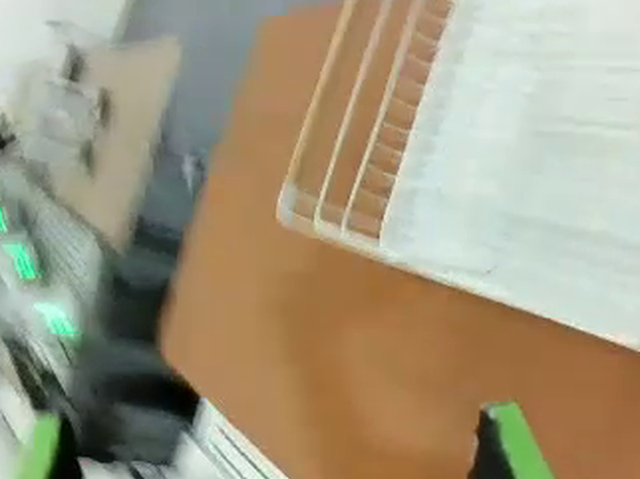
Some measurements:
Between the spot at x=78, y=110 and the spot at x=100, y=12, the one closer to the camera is the spot at x=78, y=110.
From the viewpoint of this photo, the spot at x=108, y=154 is 1.95 m away.
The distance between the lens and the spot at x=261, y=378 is 0.88 m.
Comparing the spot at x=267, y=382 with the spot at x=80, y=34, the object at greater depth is the spot at x=80, y=34.
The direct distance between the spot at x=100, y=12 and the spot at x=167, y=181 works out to 1.84 m.
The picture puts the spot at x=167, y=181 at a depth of 1.99 m.
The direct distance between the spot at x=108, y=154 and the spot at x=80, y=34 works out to 1.72 m.
